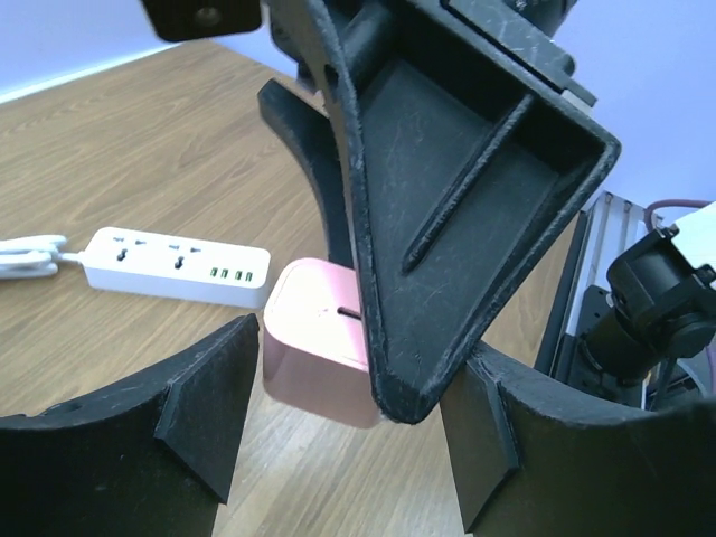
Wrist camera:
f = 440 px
If you set aside whichever of the white power strip at column 179, row 263 and the plug at column 312, row 357 is farther from the camera, is the plug at column 312, row 357 what remains?
A) no B) yes

B

Scanning the image from left to right, would you reach the white power strip at column 179, row 263 after or before the gripper?
A) before B) after

A

If a lamp at the camera lit two equally pale objects, which would get less light, the plug at column 312, row 357 or the white power strip at column 179, row 263?
A) the plug B) the white power strip

B

An instruction says 'move ___ from the plug at column 312, row 357 to reach the white power strip at column 179, row 263' in the camera's view. Which word would make it wrong, right or left?
A) right B) left

A

